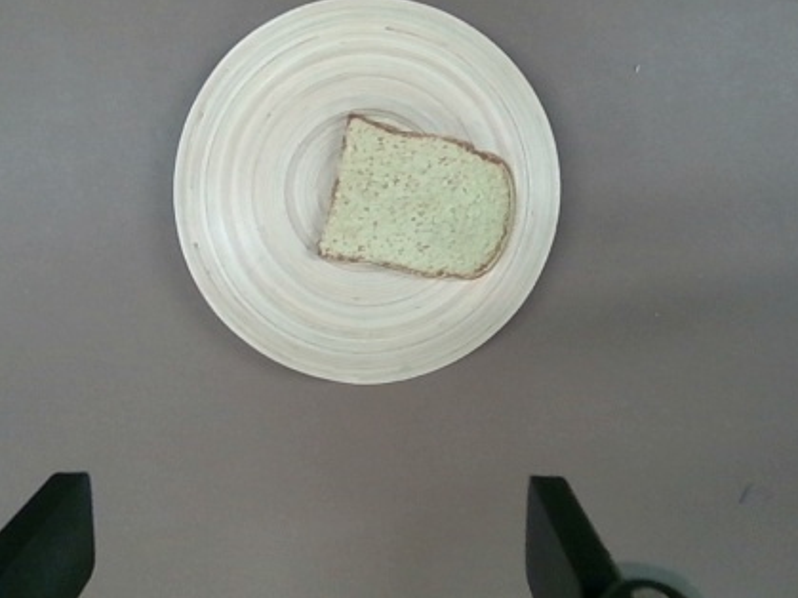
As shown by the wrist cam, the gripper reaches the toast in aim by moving up.
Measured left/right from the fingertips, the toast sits 2 in right.
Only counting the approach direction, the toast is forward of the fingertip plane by 17 in.
